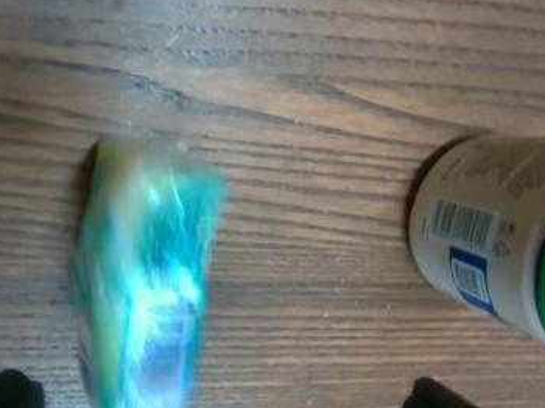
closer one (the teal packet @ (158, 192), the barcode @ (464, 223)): teal packet
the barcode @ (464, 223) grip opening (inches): 0.5
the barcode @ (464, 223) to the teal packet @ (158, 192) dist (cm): 10.6
